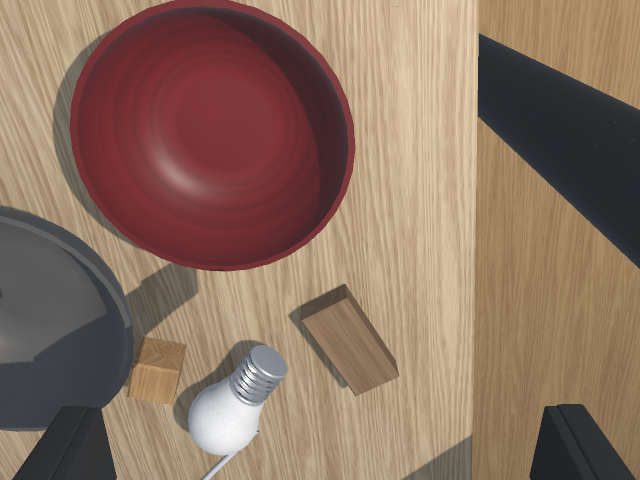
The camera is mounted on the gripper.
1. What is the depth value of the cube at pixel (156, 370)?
About 32.1 cm
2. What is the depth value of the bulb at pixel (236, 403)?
About 32.5 cm
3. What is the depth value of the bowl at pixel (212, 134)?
About 28.2 cm
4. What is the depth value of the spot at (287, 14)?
About 26.1 cm
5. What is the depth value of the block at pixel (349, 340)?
About 32.8 cm
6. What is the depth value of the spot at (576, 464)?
About 9.0 cm
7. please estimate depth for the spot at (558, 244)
About 106.9 cm
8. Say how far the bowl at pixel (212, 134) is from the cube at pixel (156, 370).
About 13.9 cm
